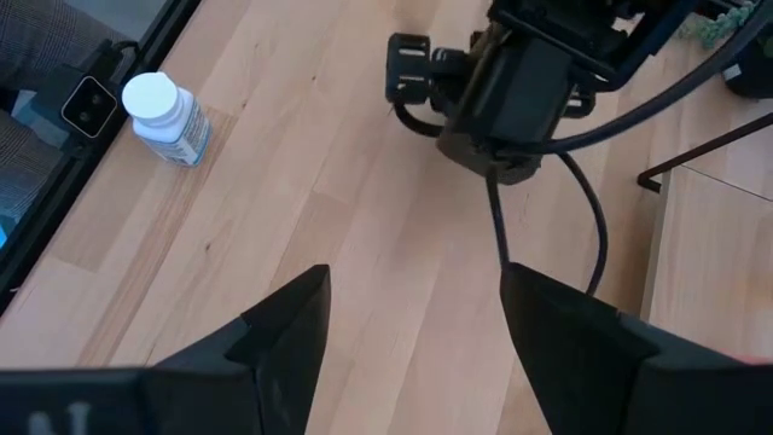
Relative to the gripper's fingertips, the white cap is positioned 191 mm to the left, 36 mm up and 217 mm forward.
